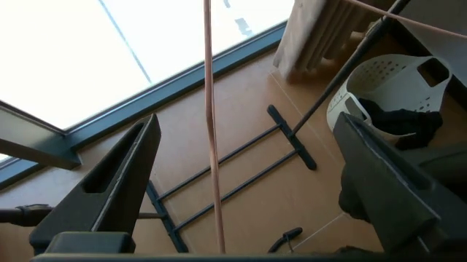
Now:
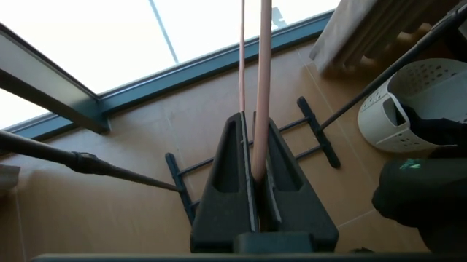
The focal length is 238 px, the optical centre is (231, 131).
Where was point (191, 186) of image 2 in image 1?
[173, 210]
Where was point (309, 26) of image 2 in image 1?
[270, 35]
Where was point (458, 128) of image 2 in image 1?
[415, 117]
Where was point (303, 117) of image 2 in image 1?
[275, 124]
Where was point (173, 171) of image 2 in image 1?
[152, 197]
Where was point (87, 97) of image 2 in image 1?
[51, 134]
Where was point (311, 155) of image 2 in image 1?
[288, 160]
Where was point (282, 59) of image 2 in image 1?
[247, 70]
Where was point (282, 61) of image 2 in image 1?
[248, 72]
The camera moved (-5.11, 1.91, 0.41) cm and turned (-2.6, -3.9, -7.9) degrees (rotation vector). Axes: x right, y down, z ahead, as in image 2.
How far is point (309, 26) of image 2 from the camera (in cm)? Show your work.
Match in image 1: (270, 35)
Lens distortion: small
Without the rotation = (270, 35) rotated by (2.6, 3.9, 7.9) degrees = (302, 28)
Disparity in x = 302 - 309 = -7 px, too small to triangulate
Depth ≈ 138.6 cm
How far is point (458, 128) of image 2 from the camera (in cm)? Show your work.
Match in image 1: (415, 117)
Lens distortion: small
Without the rotation = (415, 117) rotated by (2.6, 3.9, 7.9) degrees = (444, 133)
Disparity in x = 444 - 458 = -14 px
Pixels from centre = 444 - 231 = 213 px
Depth = (focal length * move right - pixels from centre * move ahead) / disparity = (238 * (-5.11) - 213 * 0.41) / (-14) = (-1216.18 - 87.33) / (-14) = -1303.51 / (-14) = 93.1 cm
